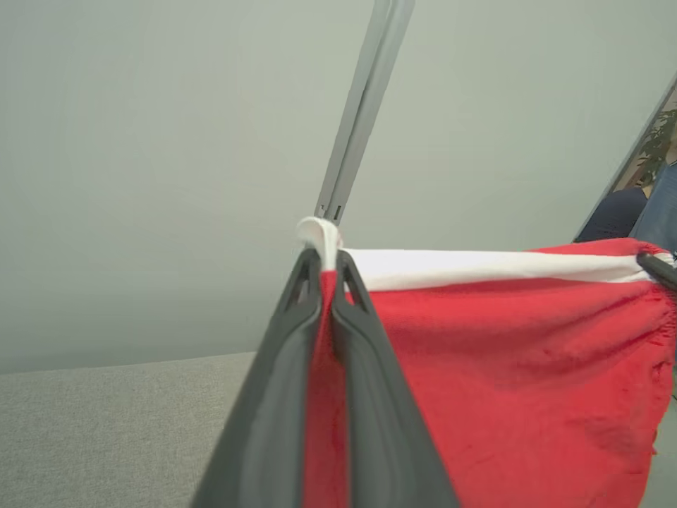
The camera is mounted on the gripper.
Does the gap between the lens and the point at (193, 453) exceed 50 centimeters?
no
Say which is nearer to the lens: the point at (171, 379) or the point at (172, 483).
the point at (172, 483)
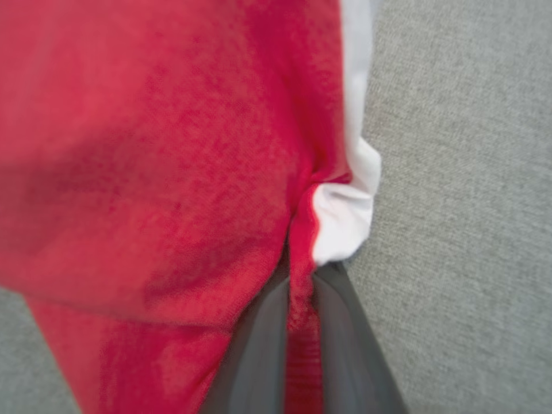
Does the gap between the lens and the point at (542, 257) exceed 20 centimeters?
no
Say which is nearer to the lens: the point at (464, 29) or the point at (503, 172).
the point at (503, 172)
